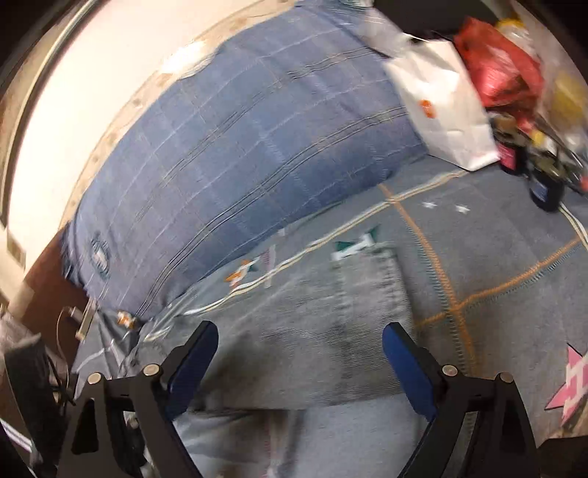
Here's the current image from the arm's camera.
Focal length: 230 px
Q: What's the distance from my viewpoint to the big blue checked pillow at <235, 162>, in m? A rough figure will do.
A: It's about 0.42 m away.
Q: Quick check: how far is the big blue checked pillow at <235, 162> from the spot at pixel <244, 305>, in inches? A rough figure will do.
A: Looks like 11 in.
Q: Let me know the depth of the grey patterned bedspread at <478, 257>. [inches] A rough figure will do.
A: I'd estimate 8 in.
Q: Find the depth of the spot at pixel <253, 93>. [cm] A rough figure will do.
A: 36 cm from the camera.
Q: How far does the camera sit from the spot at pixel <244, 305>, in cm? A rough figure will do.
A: Somewhere near 34 cm.
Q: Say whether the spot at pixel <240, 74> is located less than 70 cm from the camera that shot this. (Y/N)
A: Y.
